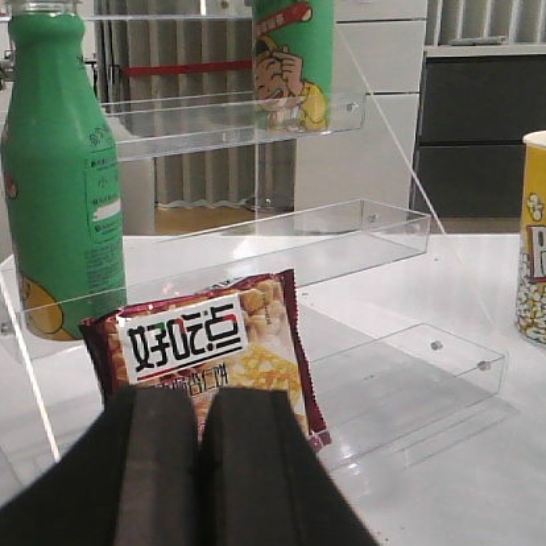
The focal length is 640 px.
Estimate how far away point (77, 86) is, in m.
0.35
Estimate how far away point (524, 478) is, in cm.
41.4
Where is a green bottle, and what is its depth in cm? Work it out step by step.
Location: (57, 148)
Edge pixels: (4, 175), (117, 162)
Size in the image = sqrt((117 - 4)^2 + (175 - 162)^2) = 114 px
Actual size: about 6.3 cm
Distance = focal length * actual size / size in the image = 640 * 6.3 / 114 = 35.4 cm
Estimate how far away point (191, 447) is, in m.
0.10
